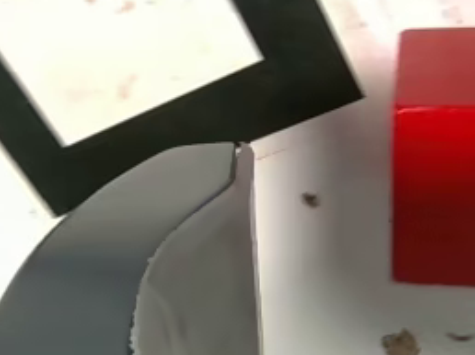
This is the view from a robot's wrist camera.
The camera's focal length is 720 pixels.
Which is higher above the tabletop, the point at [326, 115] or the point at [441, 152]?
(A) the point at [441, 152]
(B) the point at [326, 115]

A

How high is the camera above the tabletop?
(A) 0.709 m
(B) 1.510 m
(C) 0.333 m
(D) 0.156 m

D

